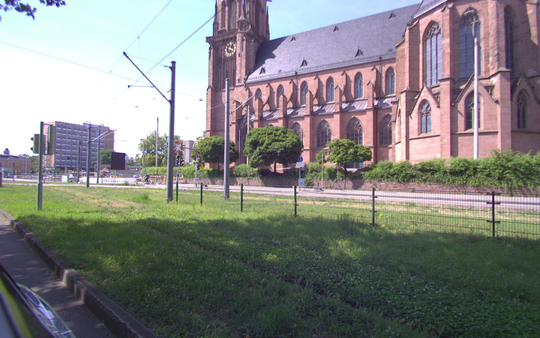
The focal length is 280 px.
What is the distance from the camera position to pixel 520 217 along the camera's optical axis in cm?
1068

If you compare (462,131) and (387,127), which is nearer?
(462,131)

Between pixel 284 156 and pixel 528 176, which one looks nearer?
pixel 528 176

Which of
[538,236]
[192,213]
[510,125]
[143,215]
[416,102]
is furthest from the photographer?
[416,102]

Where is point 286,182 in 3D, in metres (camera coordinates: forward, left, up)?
(36.06, -2.70, -1.85)

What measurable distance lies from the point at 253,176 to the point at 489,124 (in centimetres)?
2735

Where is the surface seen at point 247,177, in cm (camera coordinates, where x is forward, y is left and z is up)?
(4051, 271, -128)

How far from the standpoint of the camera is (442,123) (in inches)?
1171

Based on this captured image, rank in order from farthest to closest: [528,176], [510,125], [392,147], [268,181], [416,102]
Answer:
[392,147]
[268,181]
[416,102]
[510,125]
[528,176]

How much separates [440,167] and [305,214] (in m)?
21.1

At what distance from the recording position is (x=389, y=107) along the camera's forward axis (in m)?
42.2

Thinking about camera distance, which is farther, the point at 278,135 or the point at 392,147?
the point at 392,147

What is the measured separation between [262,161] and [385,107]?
2156cm

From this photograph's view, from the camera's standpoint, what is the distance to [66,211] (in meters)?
10.3

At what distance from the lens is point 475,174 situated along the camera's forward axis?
77.8ft

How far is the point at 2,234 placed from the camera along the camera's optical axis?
6.89 m

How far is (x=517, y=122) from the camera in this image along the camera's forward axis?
90.9 feet

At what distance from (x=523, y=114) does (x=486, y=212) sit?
2392 cm

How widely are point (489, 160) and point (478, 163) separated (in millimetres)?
793

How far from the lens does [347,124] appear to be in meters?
45.5

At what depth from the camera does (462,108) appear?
29111 mm

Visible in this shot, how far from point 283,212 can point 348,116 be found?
37.6 meters

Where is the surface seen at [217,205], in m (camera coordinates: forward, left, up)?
(13.45, 2.32, -1.75)
